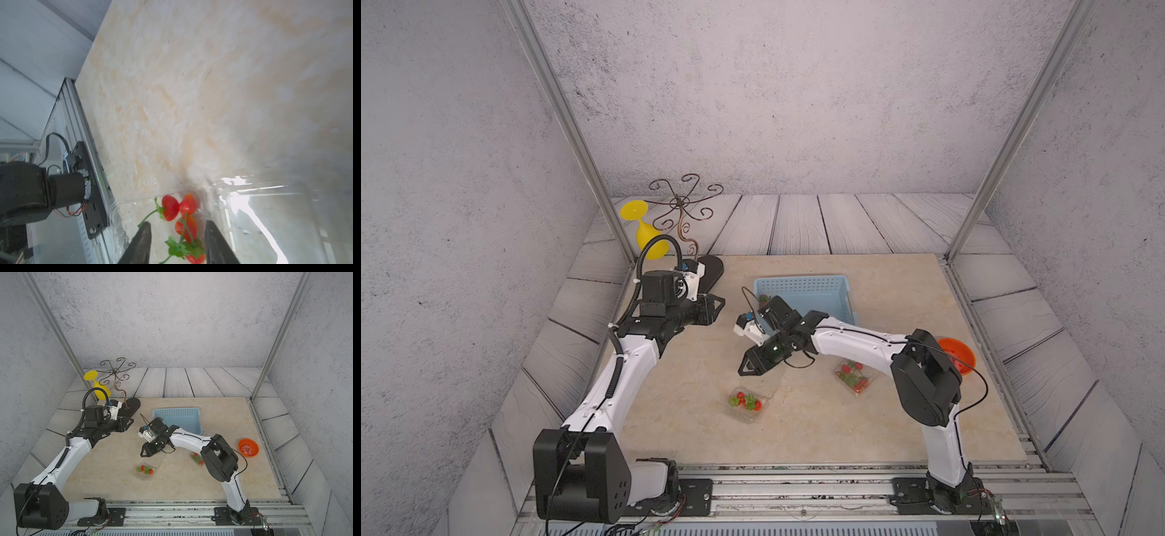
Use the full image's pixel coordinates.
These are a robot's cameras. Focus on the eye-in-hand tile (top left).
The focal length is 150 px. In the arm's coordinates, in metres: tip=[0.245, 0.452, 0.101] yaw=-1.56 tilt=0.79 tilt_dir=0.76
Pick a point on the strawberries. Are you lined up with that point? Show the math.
Strawberries: pixel (175, 209)
Where the gripper would land, going straight down: (222, 193)
Gap right in the image: about -0.048 m
Gap up in the image: about -0.019 m
Image right, in the arm's axes = (cos(yaw), sin(yaw)) = (cos(-1.56), sin(-1.56)) = (0.011, -1.000)
Image up, in the arm's axes = (-sin(yaw), cos(yaw)) = (1.000, 0.011)
Move = gap right * image right + gap up * image up = -0.048 * (0.011, -1.000) + (-0.019) * (1.000, 0.011) = (-0.020, 0.048) m
Target = tip + move = (0.245, 0.452) + (-0.020, 0.048) = (0.225, 0.500) m
Distance to move = sqrt((-0.020)^2 + 0.048^2) = 0.052 m
Lined up (within 0.02 m)? 0.052 >= 0.02, so no
